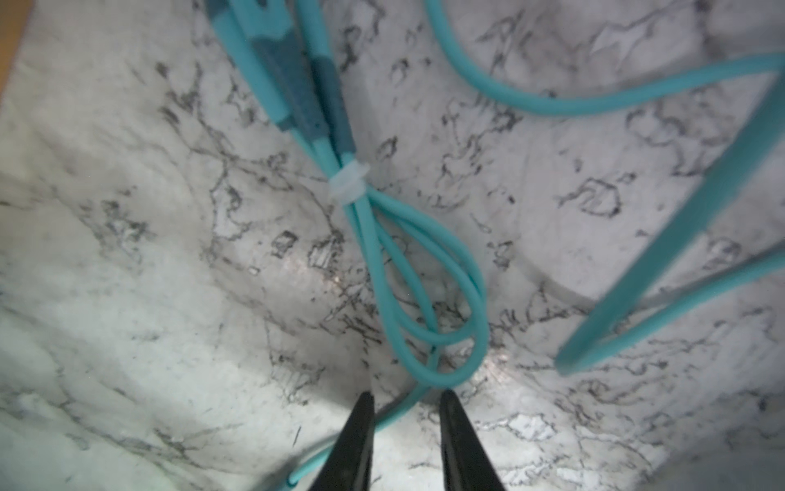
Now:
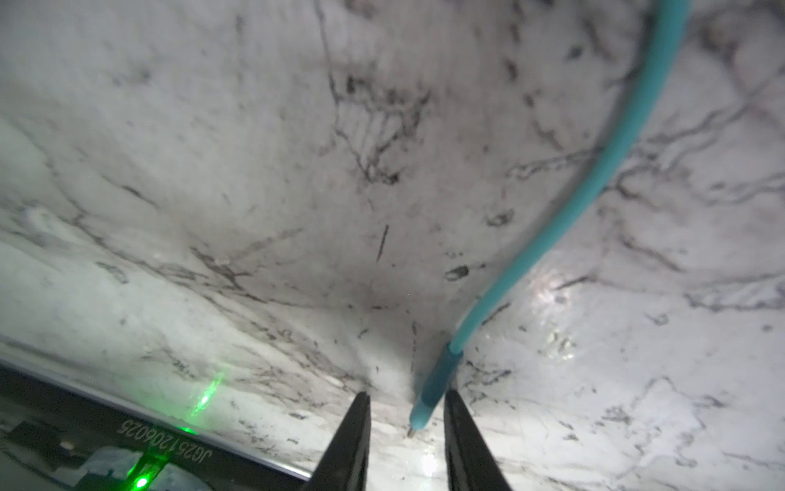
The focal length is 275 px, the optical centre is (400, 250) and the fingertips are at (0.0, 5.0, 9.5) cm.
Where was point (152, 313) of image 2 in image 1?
[101, 473]
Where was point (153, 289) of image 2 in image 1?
[110, 455]
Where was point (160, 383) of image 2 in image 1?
out of view
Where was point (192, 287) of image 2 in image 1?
[145, 455]
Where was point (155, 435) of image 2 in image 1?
out of view
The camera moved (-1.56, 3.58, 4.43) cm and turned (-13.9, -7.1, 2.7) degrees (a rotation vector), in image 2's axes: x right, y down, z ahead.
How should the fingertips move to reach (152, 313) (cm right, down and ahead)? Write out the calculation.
Same point in image 1: (101, 473)
Lens distortion: small, but non-square pixels can throw off triangulation
Depth ≈ 8.8 cm
Right of the camera = (x − centre x) × depth ÷ focal length = (152 − 400) × 8.8 ÷ 275 = -7.9 cm
Down from the camera = (y − centre y) × depth ÷ focal length = (313 − 250) × 8.8 ÷ 275 = 2.0 cm
Offset = (right, down, depth) − fingertips = (-7.9, 2.0, 8.8) − (0.0, 5.0, 9.5) = (-7.9, -3.0, -0.7) cm
Would the fingertips close on that exact spot? no
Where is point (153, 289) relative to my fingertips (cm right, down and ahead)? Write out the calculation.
Same point in image 1: (110, 455)
Lens distortion: small, but non-square pixels can throw off triangulation
Depth ≈ 8.1 cm
Right of the camera = (x − centre x) × depth ÷ focal length = (153 − 400) × 8.1 ÷ 275 = -7.3 cm
Down from the camera = (y − centre y) × depth ÷ focal length = (289 − 250) × 8.1 ÷ 275 = 1.1 cm
Offset = (right, down, depth) − fingertips = (-7.3, 1.1, 8.1) − (0.0, 5.0, 9.5) = (-7.3, -3.9, -1.4) cm
Would the fingertips close on that exact spot? no
